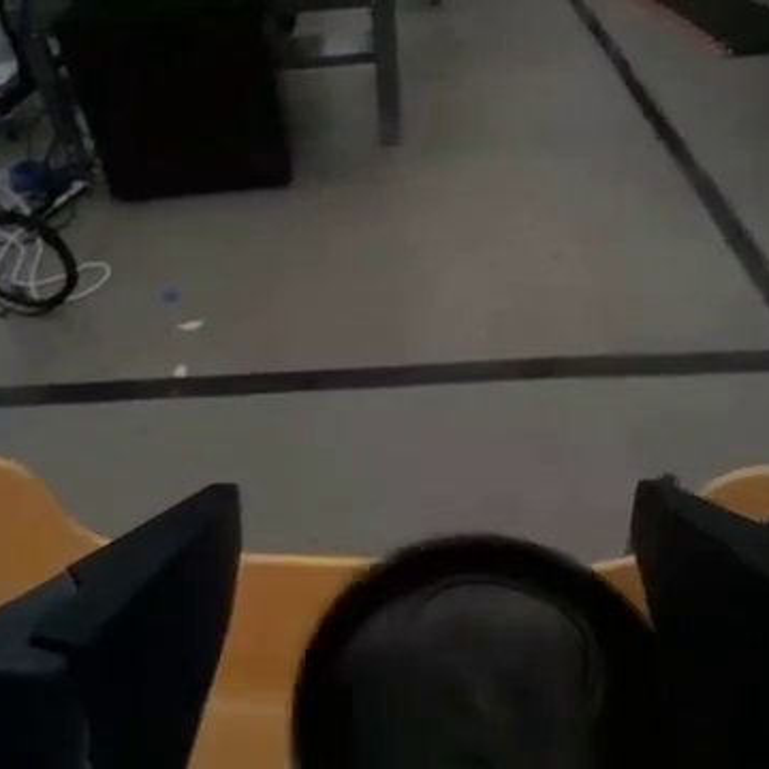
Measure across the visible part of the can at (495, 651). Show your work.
Actual size ≈ 5.0 cm
Edges: (306, 651), (652, 651)
Size in pixels = 652 - 306 = 346 px
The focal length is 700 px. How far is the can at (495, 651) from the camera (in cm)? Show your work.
Depth = focal length × actual size / size in pixels = 700 × 5.0 / 346 = 10.1 cm
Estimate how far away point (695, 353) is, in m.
1.59
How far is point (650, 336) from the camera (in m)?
1.64
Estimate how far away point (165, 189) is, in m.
2.32
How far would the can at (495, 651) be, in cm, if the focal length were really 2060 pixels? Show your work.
Depth = focal length × actual size / size in pixels = 2060 × 5.0 / 346 = 29.8 cm
